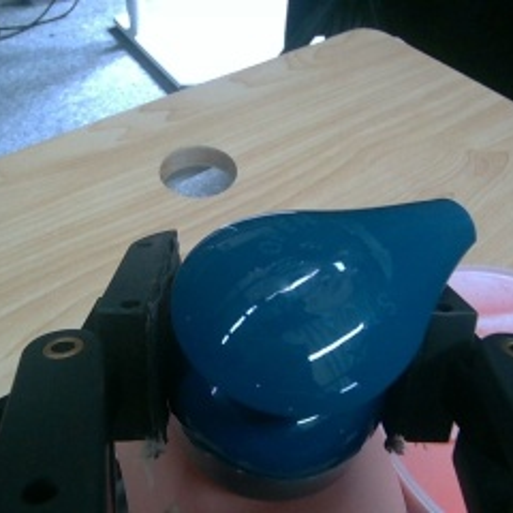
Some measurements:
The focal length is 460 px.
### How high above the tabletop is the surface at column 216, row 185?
About 0 inches

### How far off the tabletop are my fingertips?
About 4 inches

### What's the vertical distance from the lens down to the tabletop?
About 8 inches

